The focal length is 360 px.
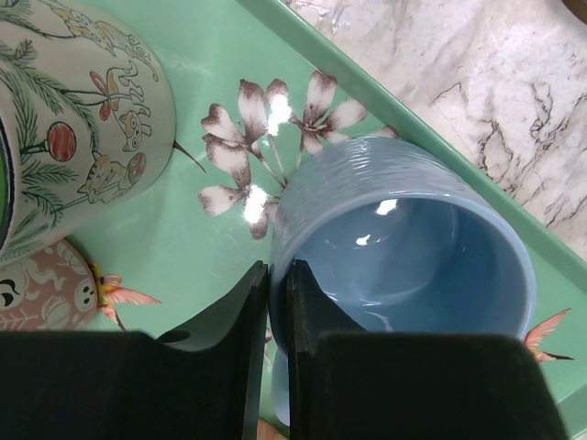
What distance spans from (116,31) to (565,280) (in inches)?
10.56

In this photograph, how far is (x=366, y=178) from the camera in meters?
0.127

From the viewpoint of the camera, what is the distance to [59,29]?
0.113m

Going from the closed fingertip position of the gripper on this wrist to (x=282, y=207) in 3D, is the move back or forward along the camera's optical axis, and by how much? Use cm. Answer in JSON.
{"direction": "forward", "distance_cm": 1.9}

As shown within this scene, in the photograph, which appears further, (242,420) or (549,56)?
(549,56)

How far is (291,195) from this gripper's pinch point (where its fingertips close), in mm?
37

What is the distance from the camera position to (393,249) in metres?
0.199

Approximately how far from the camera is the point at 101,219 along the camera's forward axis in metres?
0.213

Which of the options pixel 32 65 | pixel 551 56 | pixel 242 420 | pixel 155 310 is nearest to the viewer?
pixel 242 420

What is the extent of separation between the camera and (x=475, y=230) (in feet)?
0.506

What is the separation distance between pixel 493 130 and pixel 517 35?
1.75 inches

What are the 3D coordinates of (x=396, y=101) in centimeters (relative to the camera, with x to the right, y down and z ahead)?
(4.7, -5.8, 16.7)

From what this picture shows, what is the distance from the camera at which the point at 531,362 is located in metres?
0.032

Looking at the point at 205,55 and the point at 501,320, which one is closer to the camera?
the point at 501,320

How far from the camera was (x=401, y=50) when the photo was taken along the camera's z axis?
0.575 ft

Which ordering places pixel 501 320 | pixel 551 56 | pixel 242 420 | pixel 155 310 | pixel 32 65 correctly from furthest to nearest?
pixel 155 310 > pixel 551 56 > pixel 501 320 > pixel 32 65 > pixel 242 420

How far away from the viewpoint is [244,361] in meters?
0.078

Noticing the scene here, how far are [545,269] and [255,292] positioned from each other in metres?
0.186

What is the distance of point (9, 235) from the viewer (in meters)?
0.096

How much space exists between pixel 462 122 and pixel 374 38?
0.204 ft

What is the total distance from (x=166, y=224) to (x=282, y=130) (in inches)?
3.45

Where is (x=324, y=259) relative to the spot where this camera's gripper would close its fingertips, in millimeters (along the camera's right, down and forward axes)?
(22, 1, 50)

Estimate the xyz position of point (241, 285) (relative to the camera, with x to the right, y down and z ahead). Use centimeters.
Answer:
(-1.7, 1.9, 11.3)

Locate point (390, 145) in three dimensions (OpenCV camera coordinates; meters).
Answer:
(0.044, -0.038, 0.170)

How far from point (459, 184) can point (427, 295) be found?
0.081 metres

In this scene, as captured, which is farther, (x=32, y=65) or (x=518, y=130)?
(x=518, y=130)

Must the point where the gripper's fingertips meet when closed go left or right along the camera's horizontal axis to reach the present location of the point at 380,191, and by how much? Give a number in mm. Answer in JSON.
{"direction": "right", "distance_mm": 34}
